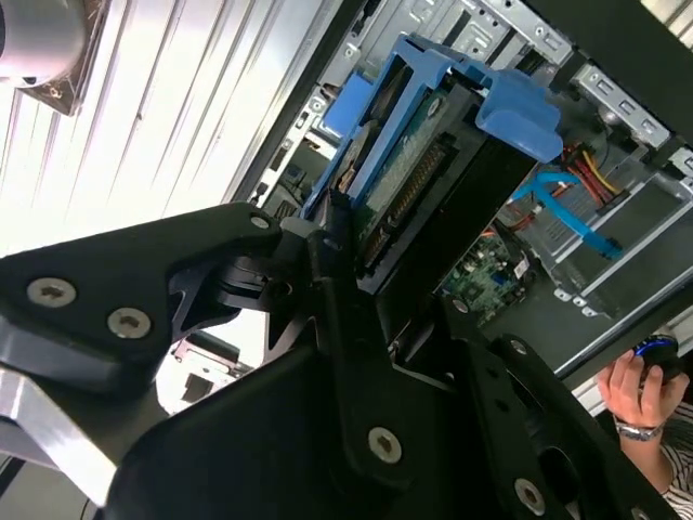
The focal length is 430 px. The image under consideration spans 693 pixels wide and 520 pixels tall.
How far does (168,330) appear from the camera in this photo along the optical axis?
0.07m

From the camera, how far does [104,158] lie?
19.23 inches

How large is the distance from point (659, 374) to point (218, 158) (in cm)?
61.6

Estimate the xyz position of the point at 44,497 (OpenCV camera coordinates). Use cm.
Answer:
(-96.4, 77.1, 136.7)

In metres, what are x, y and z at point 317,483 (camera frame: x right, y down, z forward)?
(-0.004, 0.032, 0.061)

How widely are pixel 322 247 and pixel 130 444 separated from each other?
63 mm

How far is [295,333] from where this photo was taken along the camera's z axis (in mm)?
100

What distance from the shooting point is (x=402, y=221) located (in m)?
0.12

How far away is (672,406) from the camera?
591 millimetres

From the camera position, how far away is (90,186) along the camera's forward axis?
0.51 m

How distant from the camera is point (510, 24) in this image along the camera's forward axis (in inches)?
10.06

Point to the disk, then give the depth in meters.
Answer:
(417, 163), 0.114 meters

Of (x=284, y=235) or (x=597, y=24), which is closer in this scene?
(x=284, y=235)

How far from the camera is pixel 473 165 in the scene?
10.9 centimetres

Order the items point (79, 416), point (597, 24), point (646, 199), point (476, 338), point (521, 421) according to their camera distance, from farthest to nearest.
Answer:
point (646, 199) > point (597, 24) > point (476, 338) > point (521, 421) > point (79, 416)

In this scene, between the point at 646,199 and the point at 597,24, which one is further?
the point at 646,199

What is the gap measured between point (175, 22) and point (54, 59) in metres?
0.12

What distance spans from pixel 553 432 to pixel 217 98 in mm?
448
